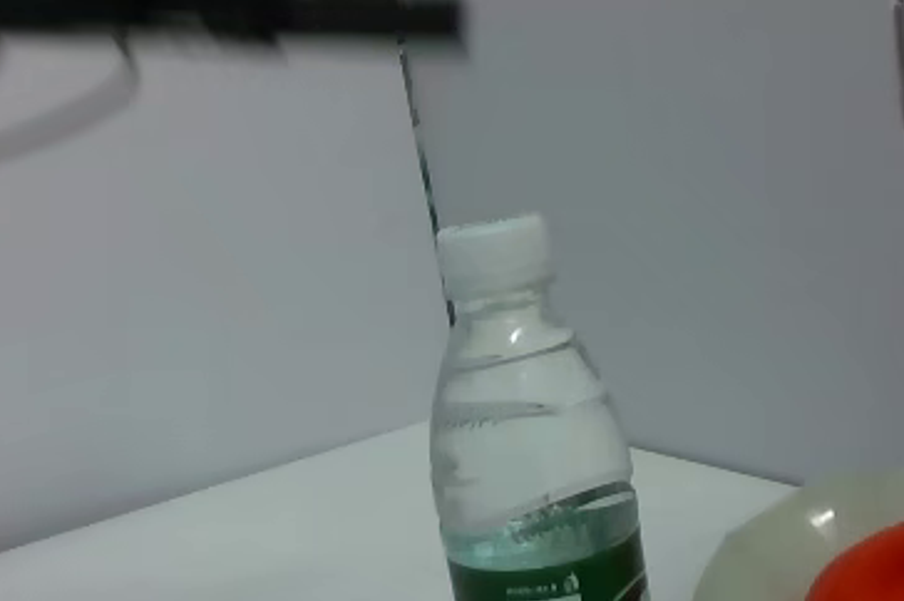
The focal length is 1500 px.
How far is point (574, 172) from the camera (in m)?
0.80
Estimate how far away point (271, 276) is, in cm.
90.6
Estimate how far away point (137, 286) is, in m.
0.87
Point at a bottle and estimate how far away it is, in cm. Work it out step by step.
Position in the image: (532, 470)
Opposite edges: (443, 531), (635, 499)
Size in pixels = √((635 − 443)² + (531 − 499)²) = 195 px
Actual size ≈ 5.7 cm
Distance from the camera = focal length × actual size / size in pixels = 1500 × 5.7 / 195 = 43.8 cm
